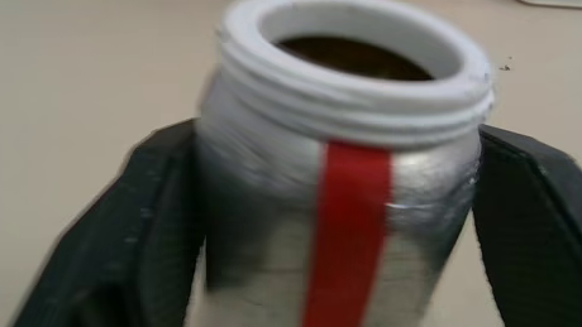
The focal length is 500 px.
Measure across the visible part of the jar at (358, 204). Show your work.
Physical span ≈ 4.0 cm
Edges: (200, 192), (467, 213)
Span in the image = √((467 - 200)² + (213 - 192)²) = 268 px
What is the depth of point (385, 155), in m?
0.063
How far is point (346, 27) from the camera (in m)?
0.086
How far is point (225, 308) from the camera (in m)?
0.082
